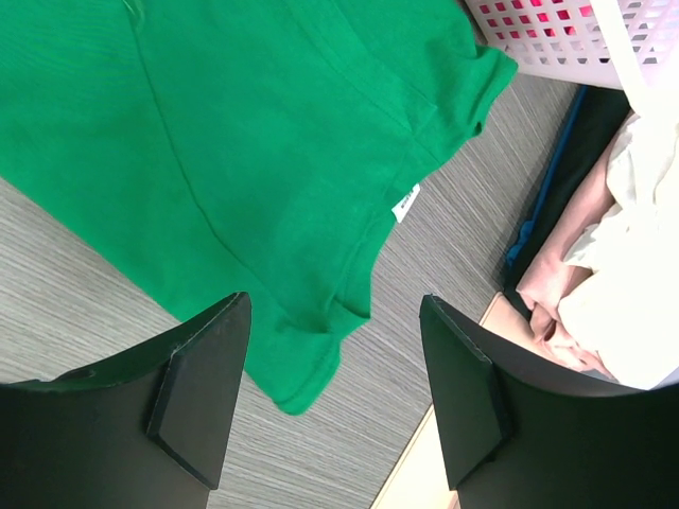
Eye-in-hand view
Prompt: Which way must the small white neck label located at (404, 206) move to reach the white basket located at (555, 39), left or right?
A) right B) left
Response: A)

Prompt: On screen, is the white basket located at (555, 39) positioned down or up compared with the small white neck label located at (404, 206)?
A) down B) up
Response: B)

Prompt: With the green cloth located at (229, 147) as reference, pick right or left: where is the white basket located at (555, 39) in the image?
A) right B) left
Response: A)

Prompt: Quick one: in the image, is the white basket located at (555, 39) down or up from the green cloth located at (229, 147)?
A) up B) down
Response: A)

